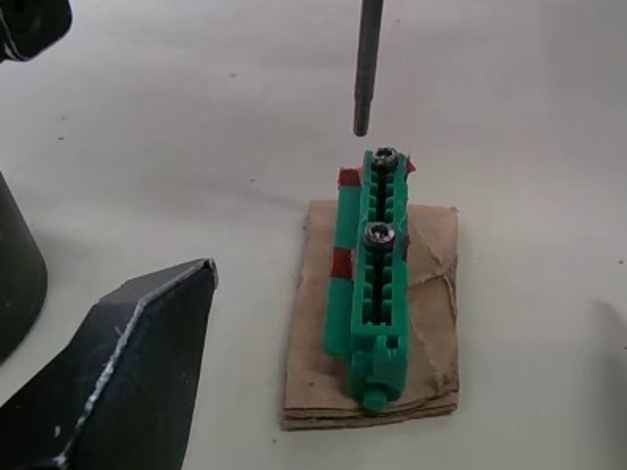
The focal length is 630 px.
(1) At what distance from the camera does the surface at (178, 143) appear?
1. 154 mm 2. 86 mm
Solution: 1
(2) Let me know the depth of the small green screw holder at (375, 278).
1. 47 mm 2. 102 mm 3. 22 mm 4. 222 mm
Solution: 2
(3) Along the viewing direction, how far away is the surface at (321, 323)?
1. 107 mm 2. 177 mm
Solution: 1
